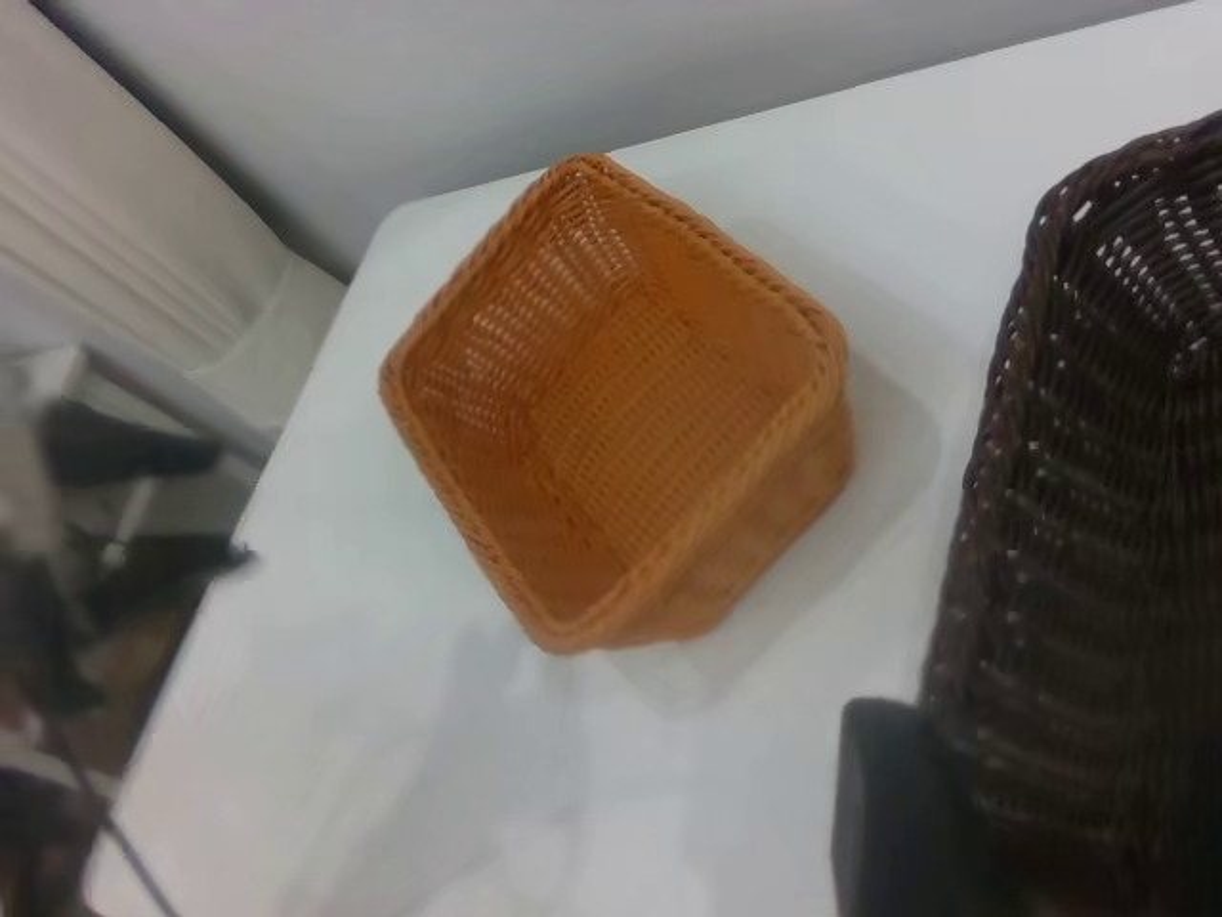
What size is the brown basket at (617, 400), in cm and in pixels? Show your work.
Physical span ≈ 20.1 cm
Opposite edges: (483, 567), (756, 258)
Apparent span = sqrt((756 - 483)^2 + (567 - 258)^2) = 412 px
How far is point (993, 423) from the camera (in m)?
0.407
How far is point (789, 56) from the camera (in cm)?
72.6
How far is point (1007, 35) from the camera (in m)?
0.645
